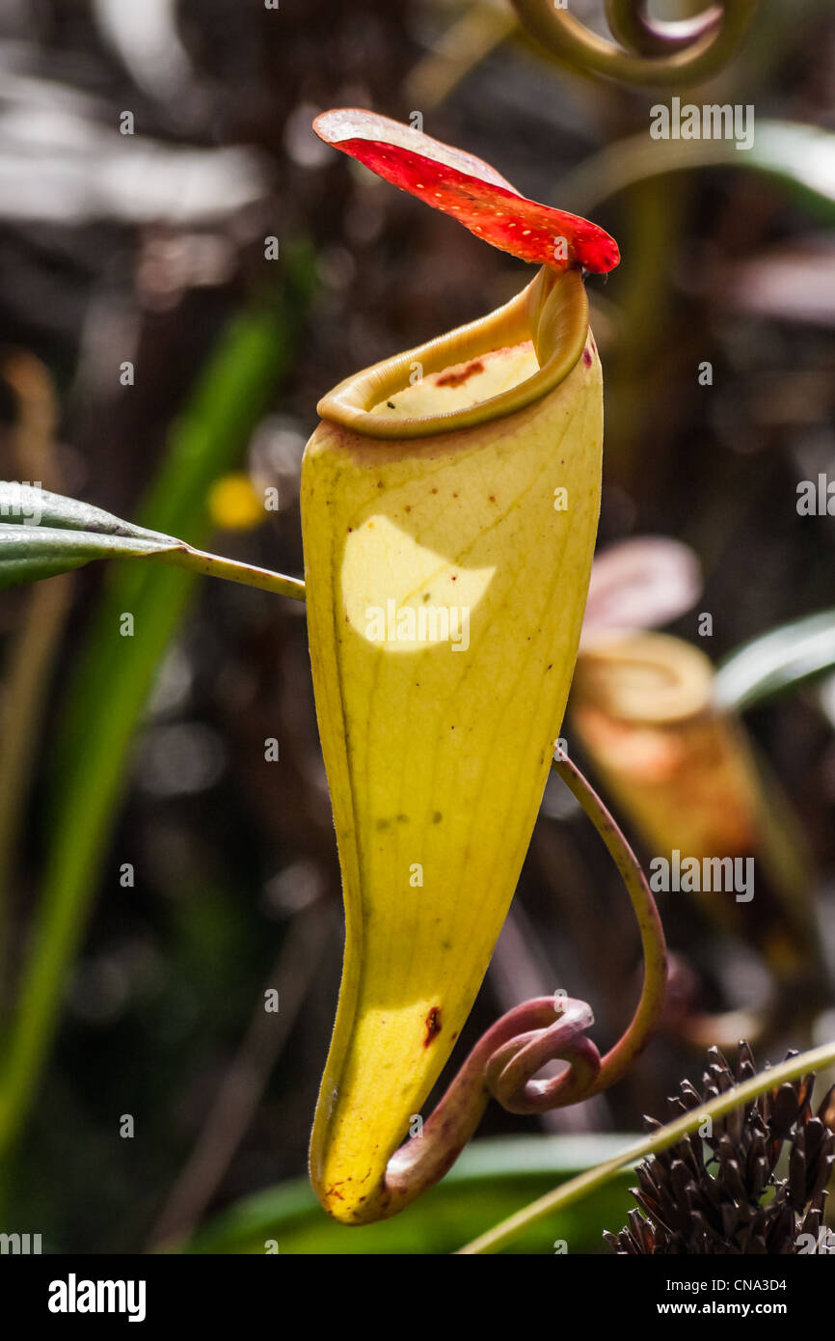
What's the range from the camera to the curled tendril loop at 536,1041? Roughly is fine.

Around 24 centimetres.

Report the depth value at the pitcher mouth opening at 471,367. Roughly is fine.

About 25 centimetres from the camera.

